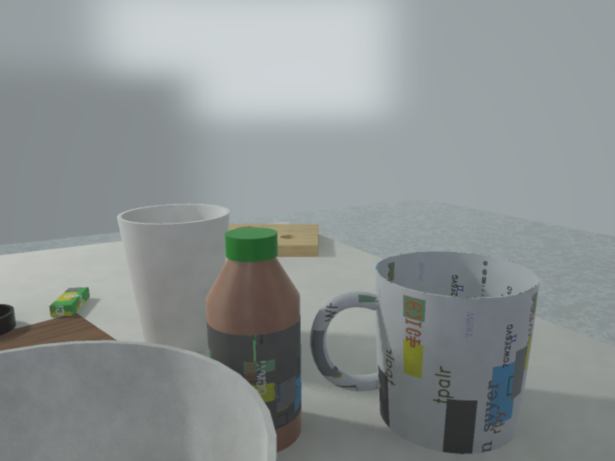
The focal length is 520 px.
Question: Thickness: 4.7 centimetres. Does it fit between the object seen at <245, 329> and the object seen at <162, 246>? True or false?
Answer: true

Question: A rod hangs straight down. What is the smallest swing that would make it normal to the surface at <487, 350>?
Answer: 87°

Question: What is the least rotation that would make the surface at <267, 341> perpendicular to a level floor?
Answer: 0°

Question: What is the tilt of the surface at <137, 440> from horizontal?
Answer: 62°

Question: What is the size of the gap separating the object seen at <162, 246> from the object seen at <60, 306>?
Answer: 9.7 centimetres

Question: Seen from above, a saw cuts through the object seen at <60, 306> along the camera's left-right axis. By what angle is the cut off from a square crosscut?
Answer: 6°

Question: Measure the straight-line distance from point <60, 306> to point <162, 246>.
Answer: 18.2 centimetres

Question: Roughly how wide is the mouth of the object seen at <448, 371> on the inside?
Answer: 9.4 centimetres

